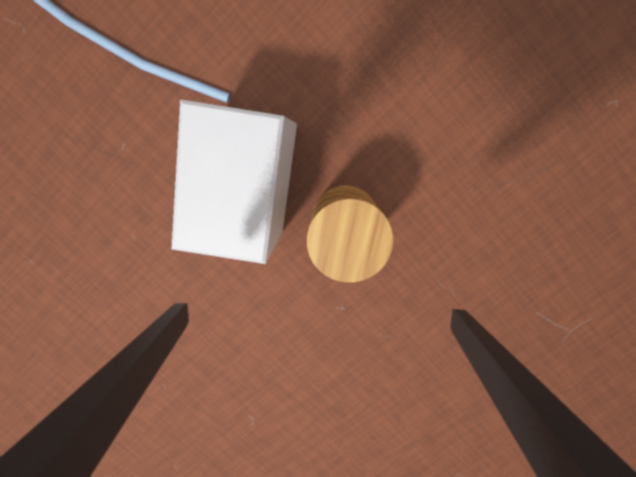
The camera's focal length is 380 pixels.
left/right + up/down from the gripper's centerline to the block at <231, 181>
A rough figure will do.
3cm left and 3cm up, roughly.

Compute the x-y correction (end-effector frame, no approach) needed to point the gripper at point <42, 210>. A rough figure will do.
14cm left and 1cm up should do it.

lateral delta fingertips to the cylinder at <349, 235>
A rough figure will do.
1cm right, roughly.

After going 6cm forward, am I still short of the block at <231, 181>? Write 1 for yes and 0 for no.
0

